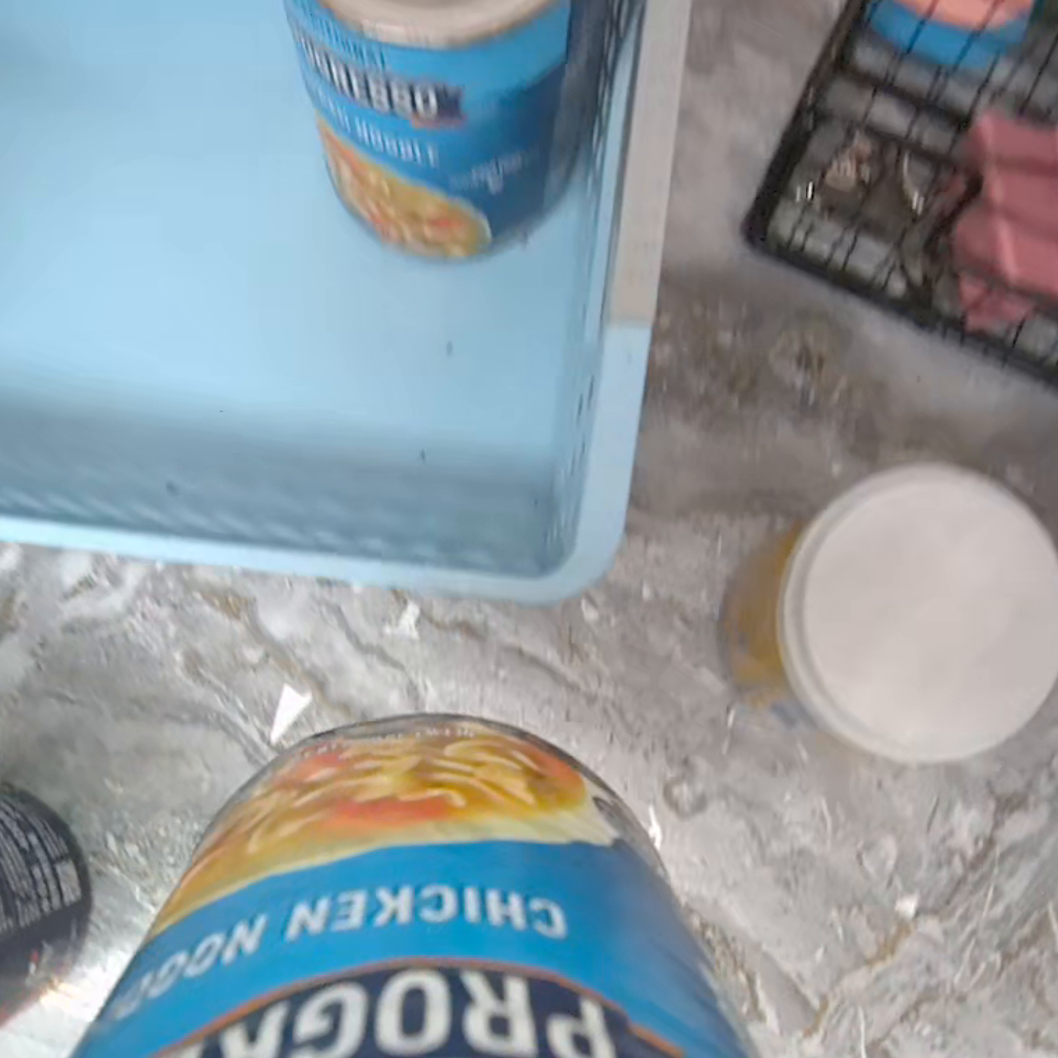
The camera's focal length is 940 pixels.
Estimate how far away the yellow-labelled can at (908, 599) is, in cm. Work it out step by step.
Actual size ≈ 6.9 cm
Edge pixels: (841, 742), (970, 470)
Apparent size = √((970 − 841)² + (742 − 470)²) = 301 px
Depth = focal length × actual size / apparent size = 940 × 6.9 / 301 = 21.5 cm
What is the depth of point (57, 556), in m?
0.325
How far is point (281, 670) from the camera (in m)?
0.316
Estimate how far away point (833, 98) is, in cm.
30.4
